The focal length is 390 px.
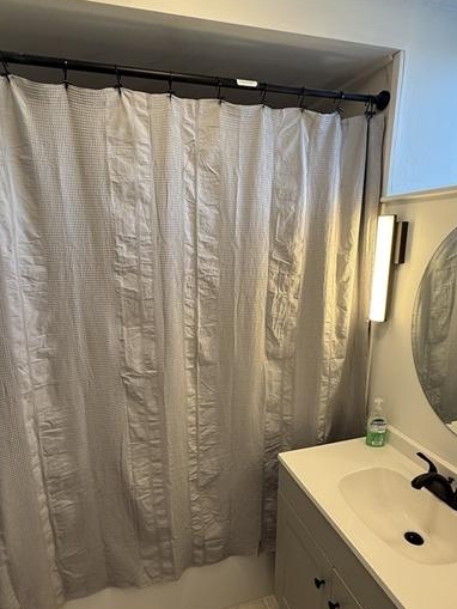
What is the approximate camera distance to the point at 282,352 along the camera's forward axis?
158 centimetres

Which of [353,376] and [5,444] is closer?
[5,444]

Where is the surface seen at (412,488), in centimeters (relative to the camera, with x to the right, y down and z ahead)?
(65, 66, 135)

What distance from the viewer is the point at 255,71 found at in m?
1.66

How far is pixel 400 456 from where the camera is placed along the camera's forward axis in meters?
1.50

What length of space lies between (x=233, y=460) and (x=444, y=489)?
0.76 metres

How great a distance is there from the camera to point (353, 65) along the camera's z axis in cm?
161

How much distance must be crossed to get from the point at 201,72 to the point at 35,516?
179cm

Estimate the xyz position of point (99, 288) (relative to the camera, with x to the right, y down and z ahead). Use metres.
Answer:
(-0.43, -0.05, 1.31)

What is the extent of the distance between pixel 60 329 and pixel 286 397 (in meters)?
0.93

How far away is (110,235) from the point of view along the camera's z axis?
51.2 inches

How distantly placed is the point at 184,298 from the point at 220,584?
1.35 m

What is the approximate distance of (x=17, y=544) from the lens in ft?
4.18

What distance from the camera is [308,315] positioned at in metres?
1.60

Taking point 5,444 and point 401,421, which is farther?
point 401,421

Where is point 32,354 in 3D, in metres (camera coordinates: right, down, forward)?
(-0.65, 0.17, 1.26)

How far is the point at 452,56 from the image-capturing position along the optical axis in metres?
1.54

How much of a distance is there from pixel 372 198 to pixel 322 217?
232mm

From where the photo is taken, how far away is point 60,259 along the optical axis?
1263 mm

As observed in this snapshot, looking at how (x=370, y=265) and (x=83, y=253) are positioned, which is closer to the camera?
(x=83, y=253)

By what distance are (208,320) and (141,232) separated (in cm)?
39
